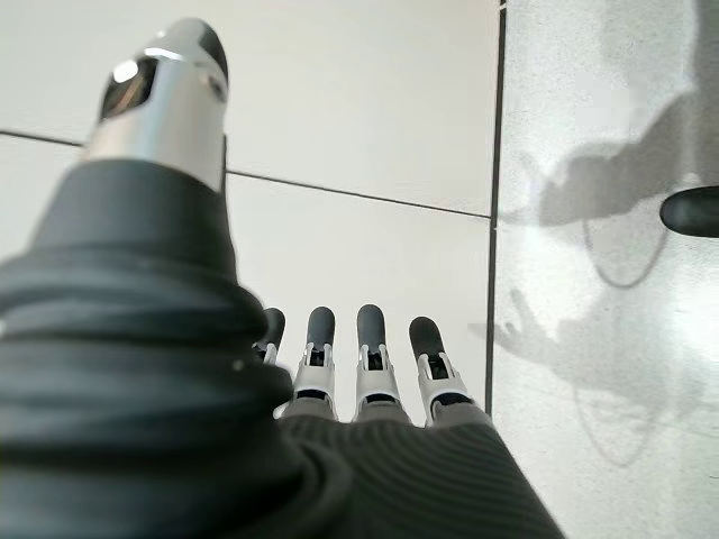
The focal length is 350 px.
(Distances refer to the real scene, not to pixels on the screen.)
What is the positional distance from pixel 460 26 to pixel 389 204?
0.870 feet

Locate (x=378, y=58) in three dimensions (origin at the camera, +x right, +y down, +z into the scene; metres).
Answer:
(0.036, -0.175, 0.328)

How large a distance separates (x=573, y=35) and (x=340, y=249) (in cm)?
57.9

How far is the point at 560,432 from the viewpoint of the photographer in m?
0.578

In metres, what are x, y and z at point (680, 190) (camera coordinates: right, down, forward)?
(0.462, -0.080, 0.495)

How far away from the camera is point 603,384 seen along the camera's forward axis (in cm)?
54.4

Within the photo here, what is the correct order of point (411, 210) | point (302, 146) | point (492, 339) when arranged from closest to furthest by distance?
1. point (302, 146)
2. point (411, 210)
3. point (492, 339)

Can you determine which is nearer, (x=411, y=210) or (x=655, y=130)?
(x=411, y=210)

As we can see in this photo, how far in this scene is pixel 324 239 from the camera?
28.0cm

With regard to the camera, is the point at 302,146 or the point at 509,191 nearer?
the point at 302,146

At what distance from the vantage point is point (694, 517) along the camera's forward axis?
470 mm

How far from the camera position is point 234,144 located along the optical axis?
228mm

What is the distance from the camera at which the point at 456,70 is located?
43.3 centimetres

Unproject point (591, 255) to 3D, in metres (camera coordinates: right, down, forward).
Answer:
(0.388, 0.009, 0.558)

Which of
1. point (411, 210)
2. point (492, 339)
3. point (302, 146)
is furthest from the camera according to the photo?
point (492, 339)

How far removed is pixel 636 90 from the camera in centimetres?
52.8

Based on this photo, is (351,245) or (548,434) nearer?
(351,245)

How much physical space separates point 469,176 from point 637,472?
0.484 m

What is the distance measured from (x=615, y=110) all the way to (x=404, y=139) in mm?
402

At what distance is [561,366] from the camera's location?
1.899 ft

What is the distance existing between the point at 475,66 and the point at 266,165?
36.4 cm

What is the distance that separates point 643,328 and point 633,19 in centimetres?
44.9

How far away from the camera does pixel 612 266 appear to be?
0.541 m
